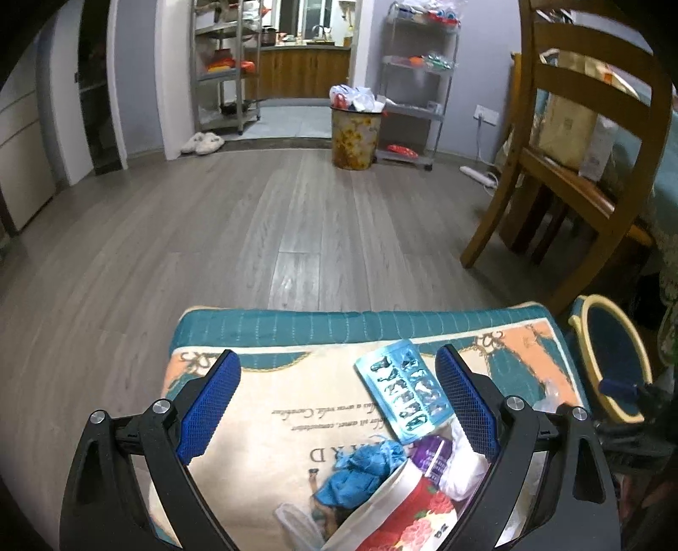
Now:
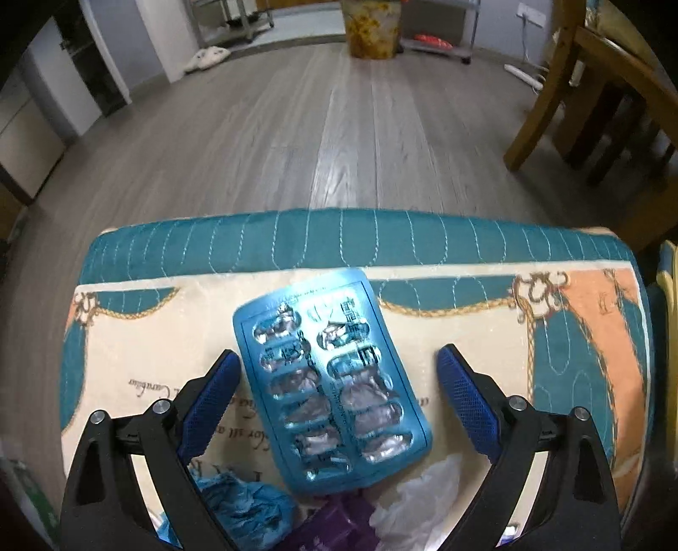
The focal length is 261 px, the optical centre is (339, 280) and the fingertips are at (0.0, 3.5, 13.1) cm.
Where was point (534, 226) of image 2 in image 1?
[482, 311]
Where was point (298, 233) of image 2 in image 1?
[375, 323]
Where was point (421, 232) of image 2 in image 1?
[431, 321]
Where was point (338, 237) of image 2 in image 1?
[395, 325]
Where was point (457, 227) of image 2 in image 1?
[445, 317]
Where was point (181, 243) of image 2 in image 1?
[305, 326]
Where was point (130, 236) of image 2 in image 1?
[252, 317]
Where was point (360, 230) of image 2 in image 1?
[404, 321]
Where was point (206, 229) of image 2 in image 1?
[322, 319]
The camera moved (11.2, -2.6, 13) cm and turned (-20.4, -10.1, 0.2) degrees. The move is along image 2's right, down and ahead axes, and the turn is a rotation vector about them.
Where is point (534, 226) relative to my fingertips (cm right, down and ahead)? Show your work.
In image 1: (482, 311)
Lens distortion: too large to triangulate
Depth by eye: about 13.6 cm
Right of the camera: about 12.9 cm
Down from the camera: about -3.6 cm
From the fingertips = (right, down, depth) - fingertips = (12.9, -3.6, 13.6) - (0.0, 3.5, 13.1) = (12.9, -7.1, 0.5) cm
Between the fingers? no
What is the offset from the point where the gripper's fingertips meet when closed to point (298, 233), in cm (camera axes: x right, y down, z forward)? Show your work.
In image 1: (375, 323)
Lens distortion: small
With the camera's turn undone = (375, 323) rotated by (20.4, 10.1, -0.2) degrees = (424, 228)
Parallax in x = 424 - 298 = 126 px
Pixels from centre = 424 - 339 = 85 px
Depth = (focal length * move right - pixels from centre * move ahead) / parallax = (261 * 11.2 - 85 * 13) / 126 = (2923.2 - 1105) / 126 = 1818.2 / 126 = 14.4 cm
Right of the camera = (x - centre x) * depth / focal length = (298 - 339) * 14.4 / 261 = -2.3 cm
Down from the camera = (y - centre y) * depth / focal length = (233 - 280) * 14.4 / 261 = -2.6 cm
From the fingertips = (right, down, depth) - fingertips = (-2.3, -2.6, 14.4) - (0.0, 3.5, 13.1) = (-2.3, -6.1, 1.3) cm
Between the fingers? no
